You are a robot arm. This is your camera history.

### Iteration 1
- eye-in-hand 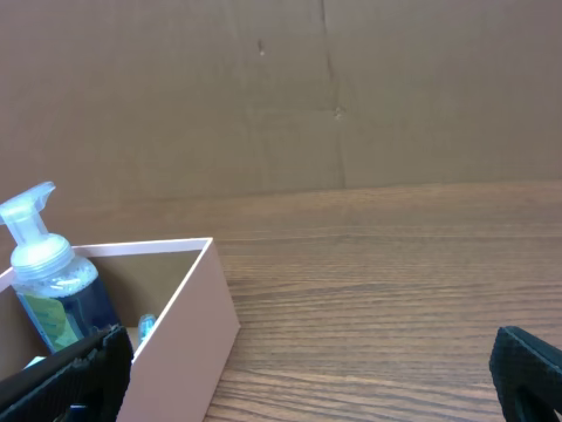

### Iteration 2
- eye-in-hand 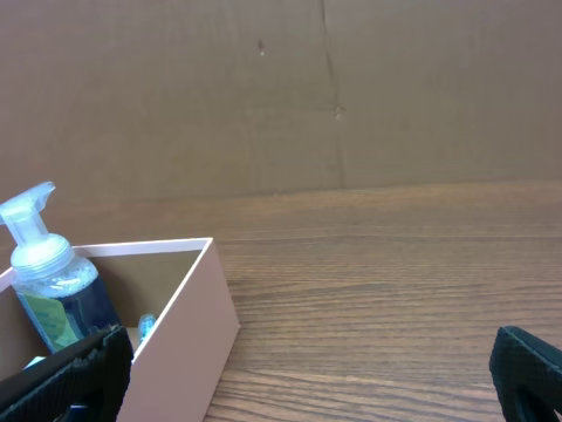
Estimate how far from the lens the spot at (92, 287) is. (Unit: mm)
The depth is 333 mm.
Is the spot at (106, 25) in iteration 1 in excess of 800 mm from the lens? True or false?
False
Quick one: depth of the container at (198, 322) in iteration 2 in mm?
That's 296 mm.
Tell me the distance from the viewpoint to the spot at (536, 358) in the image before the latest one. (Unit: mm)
It's about 72 mm away.
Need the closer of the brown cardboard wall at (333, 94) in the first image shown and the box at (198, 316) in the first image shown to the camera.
The box, by the look of it.
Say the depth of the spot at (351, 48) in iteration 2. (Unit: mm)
It's 530 mm away.
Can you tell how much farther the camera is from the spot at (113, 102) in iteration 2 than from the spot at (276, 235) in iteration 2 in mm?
It's 131 mm farther away.
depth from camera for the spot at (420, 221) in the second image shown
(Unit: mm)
498 mm or so.
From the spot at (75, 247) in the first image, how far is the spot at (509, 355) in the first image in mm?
It comes to 383 mm.
